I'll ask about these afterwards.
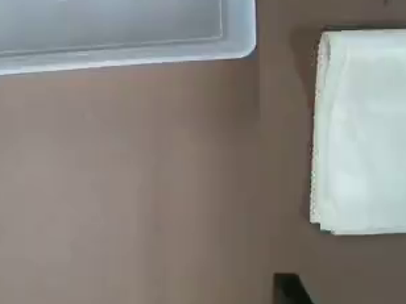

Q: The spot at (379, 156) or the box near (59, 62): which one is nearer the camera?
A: The box near (59, 62)
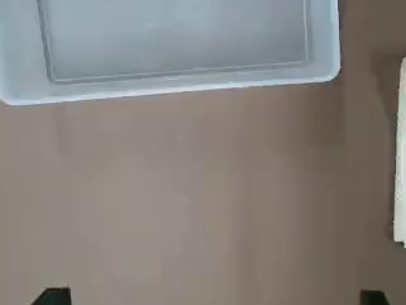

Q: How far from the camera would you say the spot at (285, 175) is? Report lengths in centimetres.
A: 56.9 cm
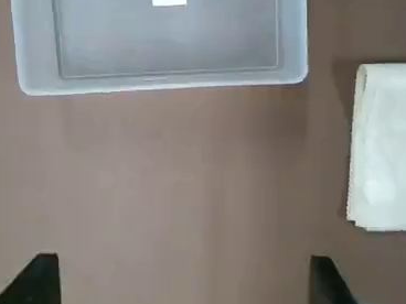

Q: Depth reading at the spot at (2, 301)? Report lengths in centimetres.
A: 11.2 cm
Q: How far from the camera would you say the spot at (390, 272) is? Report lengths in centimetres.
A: 62.3 cm
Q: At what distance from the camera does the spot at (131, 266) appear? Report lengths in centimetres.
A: 62.0 cm
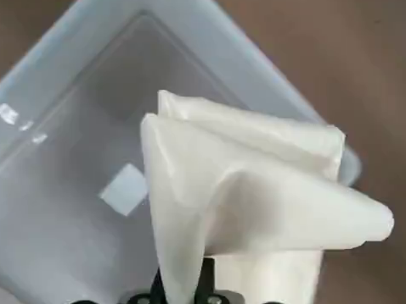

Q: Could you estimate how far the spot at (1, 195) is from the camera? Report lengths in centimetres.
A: 31.6 cm
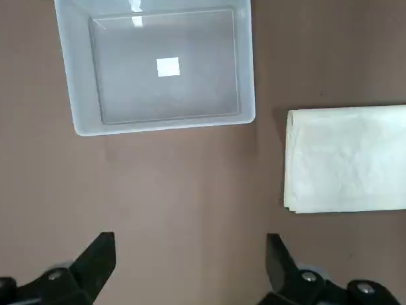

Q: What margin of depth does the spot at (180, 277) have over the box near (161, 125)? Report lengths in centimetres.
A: 12.1 cm
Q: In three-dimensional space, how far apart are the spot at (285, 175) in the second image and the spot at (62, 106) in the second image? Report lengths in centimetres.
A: 26.7 cm
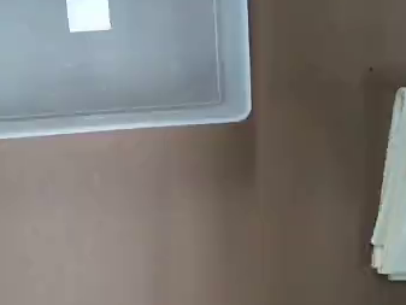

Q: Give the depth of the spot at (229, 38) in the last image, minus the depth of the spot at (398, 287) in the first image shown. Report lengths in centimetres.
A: -13.6 cm
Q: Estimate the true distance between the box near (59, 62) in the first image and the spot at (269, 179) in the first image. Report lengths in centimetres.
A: 27.3 cm
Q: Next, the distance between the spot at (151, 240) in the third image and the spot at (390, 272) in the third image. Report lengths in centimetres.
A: 34.7 cm
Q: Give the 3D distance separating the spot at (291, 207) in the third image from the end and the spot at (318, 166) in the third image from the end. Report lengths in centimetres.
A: 2.8 cm
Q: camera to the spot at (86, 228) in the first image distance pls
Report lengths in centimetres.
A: 58.5 cm
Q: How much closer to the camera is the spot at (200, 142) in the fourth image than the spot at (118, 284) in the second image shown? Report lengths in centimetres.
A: 47.1 cm
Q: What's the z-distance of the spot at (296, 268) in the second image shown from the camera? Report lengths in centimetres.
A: 58.8 cm
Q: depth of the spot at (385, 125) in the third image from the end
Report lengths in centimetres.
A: 37.6 cm
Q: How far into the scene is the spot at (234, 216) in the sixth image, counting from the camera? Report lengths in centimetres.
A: 56.6 cm
